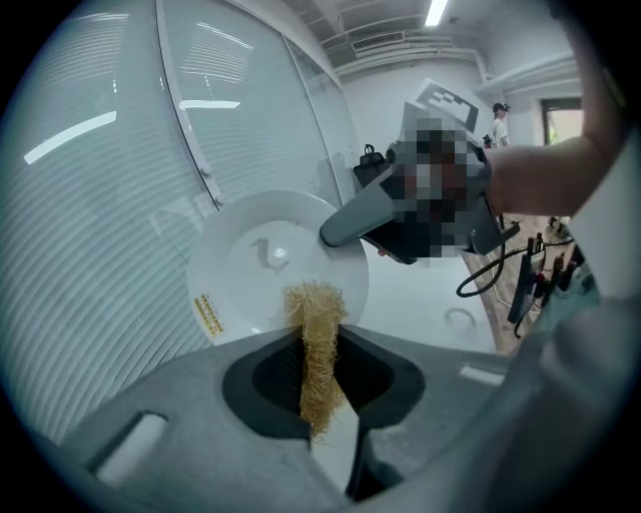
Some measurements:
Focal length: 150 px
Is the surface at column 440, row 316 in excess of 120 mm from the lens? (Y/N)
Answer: Y
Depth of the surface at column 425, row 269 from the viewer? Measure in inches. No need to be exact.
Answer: Close to 14 in.
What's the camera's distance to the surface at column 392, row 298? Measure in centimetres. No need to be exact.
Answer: Around 33 cm.
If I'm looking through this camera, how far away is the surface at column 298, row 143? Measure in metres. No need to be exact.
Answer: Close to 0.79 m.
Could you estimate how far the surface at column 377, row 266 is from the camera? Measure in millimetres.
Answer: It's about 434 mm away.
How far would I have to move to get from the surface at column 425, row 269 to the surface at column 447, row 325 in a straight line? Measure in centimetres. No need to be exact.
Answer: Looks like 17 cm.
